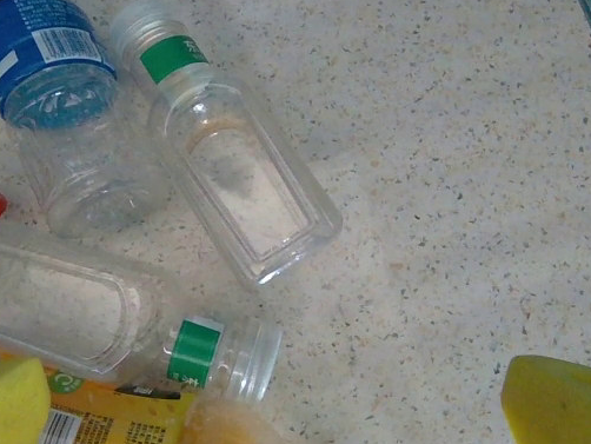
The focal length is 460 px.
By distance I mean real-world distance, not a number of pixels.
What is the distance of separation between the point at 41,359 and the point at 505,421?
0.239m

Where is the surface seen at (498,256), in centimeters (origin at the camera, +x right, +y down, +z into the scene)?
(11.6, 1.9, 27.1)

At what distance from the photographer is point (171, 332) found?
21.1 cm

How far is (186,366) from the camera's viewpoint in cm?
21.2

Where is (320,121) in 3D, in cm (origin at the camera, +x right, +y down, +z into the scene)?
(1.5, -6.0, 27.8)

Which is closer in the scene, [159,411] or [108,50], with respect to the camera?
[159,411]

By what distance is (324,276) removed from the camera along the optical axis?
0.265 meters

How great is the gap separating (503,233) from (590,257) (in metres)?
0.051

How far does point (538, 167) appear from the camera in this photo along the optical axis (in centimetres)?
28.0

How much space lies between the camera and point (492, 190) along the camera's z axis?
27.7cm

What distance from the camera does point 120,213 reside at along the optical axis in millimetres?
244

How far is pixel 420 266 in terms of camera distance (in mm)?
268

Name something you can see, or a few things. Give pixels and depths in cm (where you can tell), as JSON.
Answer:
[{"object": "green-banded clear bottle", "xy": [231, 157]}, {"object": "blue-labelled bottle", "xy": [42, 63], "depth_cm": 21.1}]

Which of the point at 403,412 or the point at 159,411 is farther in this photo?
the point at 403,412

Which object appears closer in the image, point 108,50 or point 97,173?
point 97,173

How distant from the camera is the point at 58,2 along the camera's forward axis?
8.90 inches

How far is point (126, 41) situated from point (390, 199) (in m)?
0.170

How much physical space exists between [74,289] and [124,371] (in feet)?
0.146
